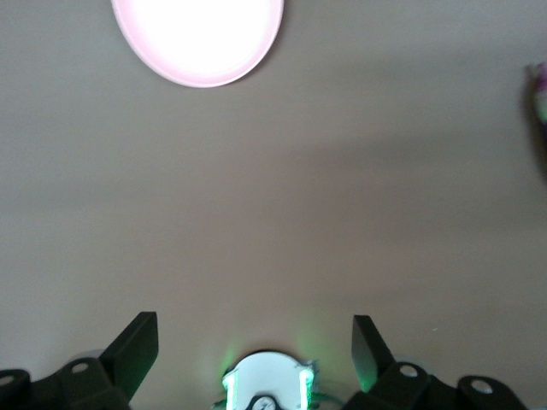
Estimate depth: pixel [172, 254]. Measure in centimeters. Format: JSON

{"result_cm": 56.6}

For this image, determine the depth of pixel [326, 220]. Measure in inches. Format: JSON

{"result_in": 21.2}

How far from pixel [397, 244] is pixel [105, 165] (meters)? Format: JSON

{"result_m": 0.483}

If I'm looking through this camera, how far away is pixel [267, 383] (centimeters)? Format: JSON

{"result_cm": 63.0}

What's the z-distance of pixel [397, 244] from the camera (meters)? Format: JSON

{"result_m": 0.561}

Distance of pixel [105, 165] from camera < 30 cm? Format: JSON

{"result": false}

